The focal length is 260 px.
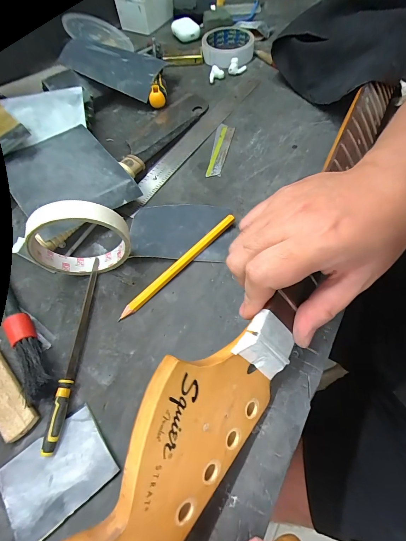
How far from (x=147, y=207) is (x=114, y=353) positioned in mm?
165

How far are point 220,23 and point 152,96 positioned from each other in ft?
0.756

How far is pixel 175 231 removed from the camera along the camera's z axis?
285mm

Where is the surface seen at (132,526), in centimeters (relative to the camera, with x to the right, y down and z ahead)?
(-3.6, 13.2, 13.5)

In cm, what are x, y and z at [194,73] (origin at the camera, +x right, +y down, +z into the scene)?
(-1.4, -33.9, 45.1)

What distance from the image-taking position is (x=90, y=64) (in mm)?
382

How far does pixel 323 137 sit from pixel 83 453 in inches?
17.12

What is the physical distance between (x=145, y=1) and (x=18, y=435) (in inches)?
28.63

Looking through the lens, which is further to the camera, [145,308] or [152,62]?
[152,62]

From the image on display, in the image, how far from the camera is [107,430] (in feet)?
0.672

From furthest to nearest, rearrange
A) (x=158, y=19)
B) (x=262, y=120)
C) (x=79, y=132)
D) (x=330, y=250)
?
(x=158, y=19) > (x=262, y=120) > (x=79, y=132) > (x=330, y=250)

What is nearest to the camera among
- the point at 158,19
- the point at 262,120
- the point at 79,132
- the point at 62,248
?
the point at 62,248

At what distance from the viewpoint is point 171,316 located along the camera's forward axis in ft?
0.809

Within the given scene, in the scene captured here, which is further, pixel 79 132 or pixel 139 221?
pixel 79 132

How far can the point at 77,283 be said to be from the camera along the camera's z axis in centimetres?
26.8

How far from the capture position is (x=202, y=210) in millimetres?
296

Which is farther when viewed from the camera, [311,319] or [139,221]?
[139,221]

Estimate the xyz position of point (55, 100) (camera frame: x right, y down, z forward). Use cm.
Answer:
(-20.1, -23.1, 35.8)

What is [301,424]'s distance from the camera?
0.204m

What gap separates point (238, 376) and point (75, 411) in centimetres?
13.6

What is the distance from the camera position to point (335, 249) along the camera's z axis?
0.161 meters

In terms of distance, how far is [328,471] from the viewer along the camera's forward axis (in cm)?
35.9

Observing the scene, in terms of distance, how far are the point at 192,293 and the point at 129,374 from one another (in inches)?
3.55
